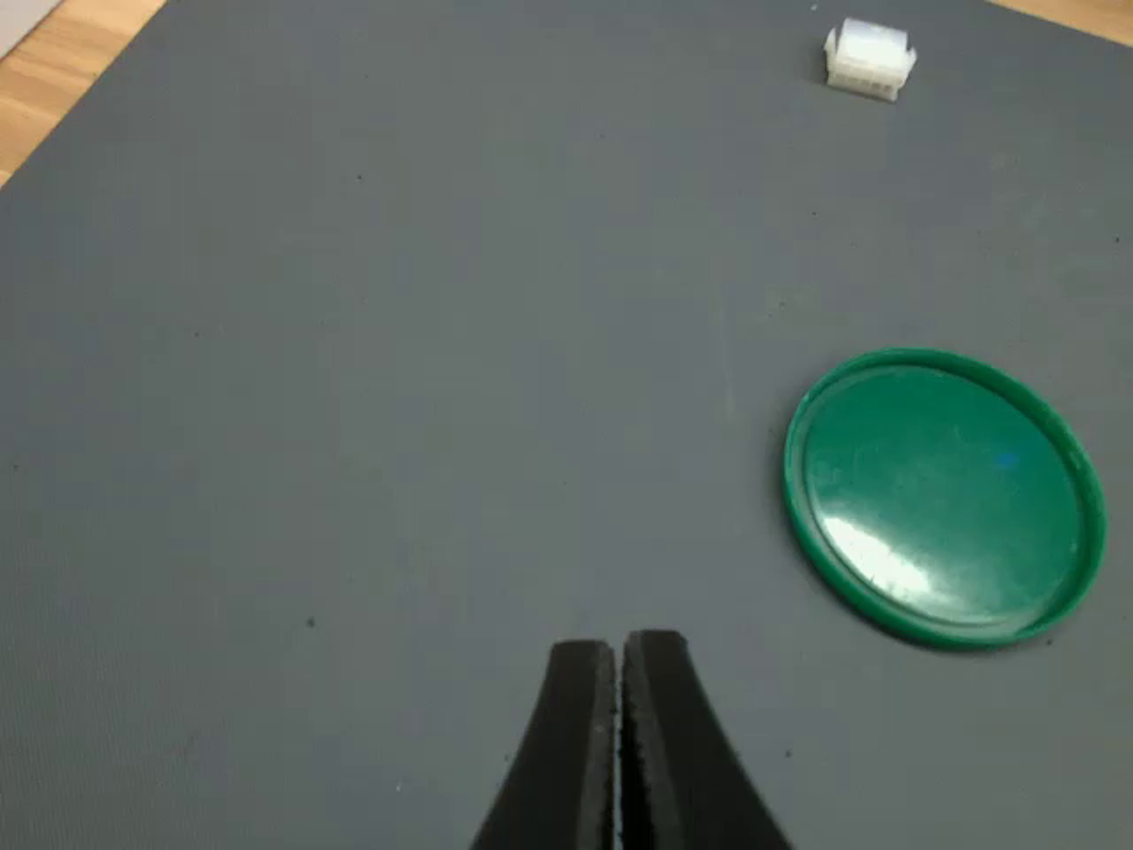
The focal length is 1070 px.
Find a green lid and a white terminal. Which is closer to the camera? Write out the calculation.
Green lid: at (946, 503), depth ≈ 29.0 cm
White terminal: at (871, 57), depth ≈ 37.4 cm
Comparison: 29.0 < 37.4
Closer to the camera: green lid
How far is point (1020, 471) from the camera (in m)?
0.297
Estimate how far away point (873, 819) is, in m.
0.252
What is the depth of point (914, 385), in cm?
31.0
